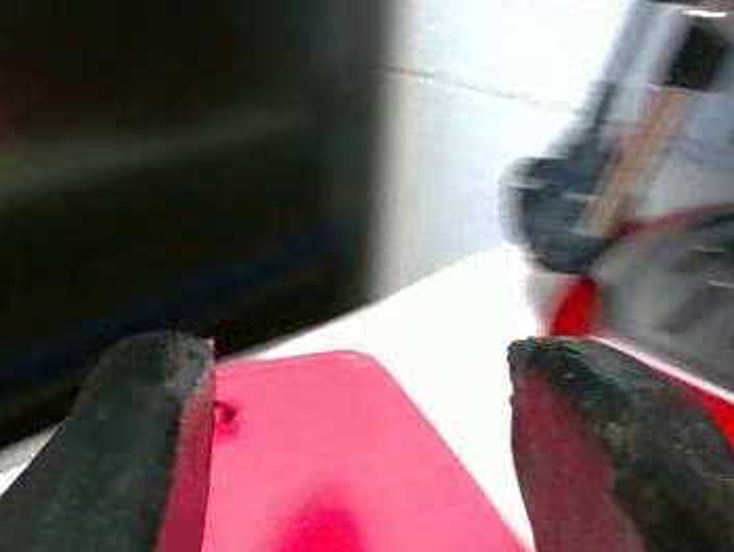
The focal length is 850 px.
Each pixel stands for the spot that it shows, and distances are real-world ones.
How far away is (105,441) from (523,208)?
0.951 feet

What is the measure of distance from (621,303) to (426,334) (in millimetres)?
90

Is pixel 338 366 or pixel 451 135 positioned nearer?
pixel 338 366

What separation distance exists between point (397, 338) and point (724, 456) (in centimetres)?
30.3

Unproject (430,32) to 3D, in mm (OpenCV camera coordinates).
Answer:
(42, -165, 576)

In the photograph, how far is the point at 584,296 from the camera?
1.070ft

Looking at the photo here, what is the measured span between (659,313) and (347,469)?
17.2cm

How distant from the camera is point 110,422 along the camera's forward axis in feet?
0.234

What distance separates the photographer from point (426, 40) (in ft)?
1.905

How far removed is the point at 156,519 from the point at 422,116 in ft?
1.846

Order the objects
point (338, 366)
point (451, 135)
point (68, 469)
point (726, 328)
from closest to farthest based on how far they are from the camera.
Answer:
point (68, 469)
point (338, 366)
point (726, 328)
point (451, 135)

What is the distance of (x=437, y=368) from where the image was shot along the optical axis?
0.353 metres

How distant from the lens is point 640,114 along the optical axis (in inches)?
10.59

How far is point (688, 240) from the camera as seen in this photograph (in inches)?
14.55

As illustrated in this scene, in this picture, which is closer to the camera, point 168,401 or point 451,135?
point 168,401

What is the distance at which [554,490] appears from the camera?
0.088 metres

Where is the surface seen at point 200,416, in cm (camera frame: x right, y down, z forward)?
(-1.6, 1.4, 8.2)

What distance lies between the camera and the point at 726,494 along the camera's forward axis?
0.217 ft

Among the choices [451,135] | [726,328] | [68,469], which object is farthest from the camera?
[451,135]

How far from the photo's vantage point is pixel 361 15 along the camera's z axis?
51.7 cm

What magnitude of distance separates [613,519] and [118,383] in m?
0.046

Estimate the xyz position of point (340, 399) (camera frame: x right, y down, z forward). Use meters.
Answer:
(-0.007, 0.030, 0.209)
